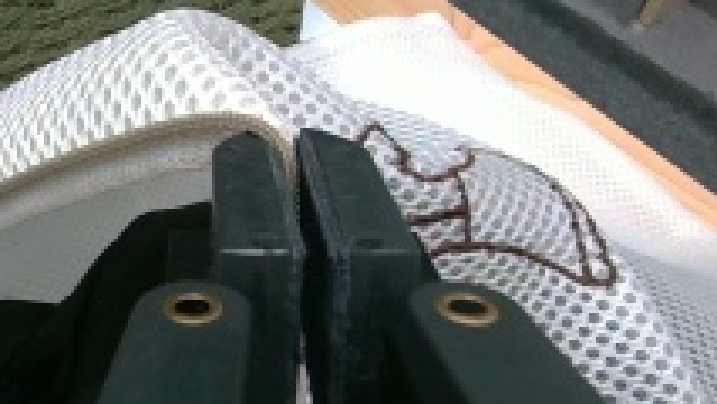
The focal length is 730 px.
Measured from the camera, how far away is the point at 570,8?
1.45 m

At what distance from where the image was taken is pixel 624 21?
145.3 centimetres

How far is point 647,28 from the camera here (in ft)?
4.77

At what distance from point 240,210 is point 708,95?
1419mm

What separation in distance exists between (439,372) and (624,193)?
1.057 feet

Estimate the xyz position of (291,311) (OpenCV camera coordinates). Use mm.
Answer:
(-7, 12, 79)

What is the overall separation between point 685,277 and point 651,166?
0.270 feet

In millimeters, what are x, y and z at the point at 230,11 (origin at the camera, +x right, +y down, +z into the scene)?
(-62, -92, 345)

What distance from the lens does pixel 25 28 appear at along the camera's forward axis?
0.27m

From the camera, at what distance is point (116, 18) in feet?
0.98

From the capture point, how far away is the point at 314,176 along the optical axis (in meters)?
0.10

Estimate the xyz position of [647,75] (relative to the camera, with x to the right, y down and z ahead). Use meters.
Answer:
(0.505, -0.229, 1.404)

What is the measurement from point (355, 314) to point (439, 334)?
0.038ft

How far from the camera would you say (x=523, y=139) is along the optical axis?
37.9 centimetres

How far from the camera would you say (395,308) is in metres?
0.08

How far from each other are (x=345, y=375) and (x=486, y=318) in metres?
0.02

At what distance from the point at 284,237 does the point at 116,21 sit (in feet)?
0.83

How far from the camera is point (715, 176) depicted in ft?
4.18
